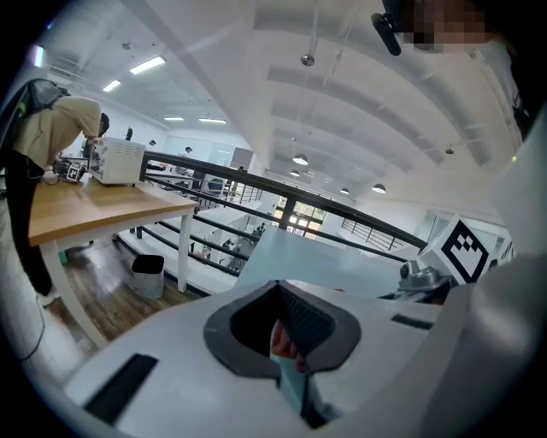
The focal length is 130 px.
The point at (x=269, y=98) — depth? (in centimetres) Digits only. 314.2
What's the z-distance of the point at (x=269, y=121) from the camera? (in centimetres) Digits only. 410.7
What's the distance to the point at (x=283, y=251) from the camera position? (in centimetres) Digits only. 46.3
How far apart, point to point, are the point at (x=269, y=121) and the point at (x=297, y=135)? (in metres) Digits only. 1.224
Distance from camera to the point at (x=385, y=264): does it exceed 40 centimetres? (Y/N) Y
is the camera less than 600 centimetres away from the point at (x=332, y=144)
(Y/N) Y
